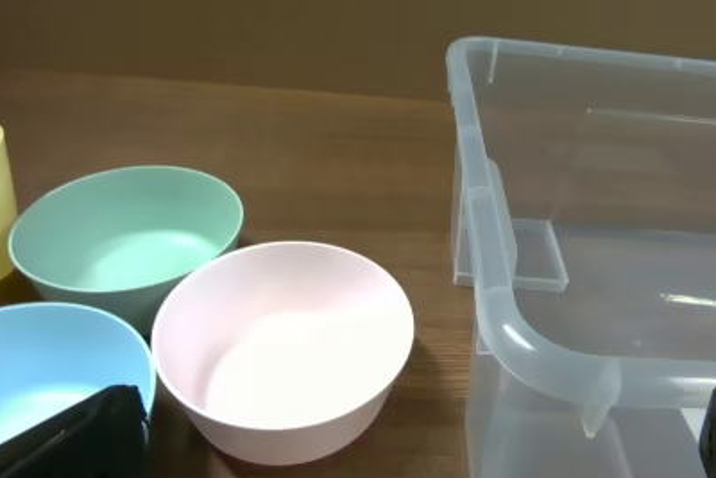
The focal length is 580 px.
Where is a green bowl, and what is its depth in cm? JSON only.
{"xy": [129, 226], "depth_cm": 37.2}
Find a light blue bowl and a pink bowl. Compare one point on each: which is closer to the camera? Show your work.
Light blue bowl: pixel (2, 367), depth ≈ 26.3 cm
Pink bowl: pixel (285, 324), depth ≈ 32.2 cm
Compare the depths: 26.3 < 32.2
Answer: light blue bowl
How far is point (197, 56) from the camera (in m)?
0.586
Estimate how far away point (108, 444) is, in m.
0.085
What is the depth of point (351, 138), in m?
0.522
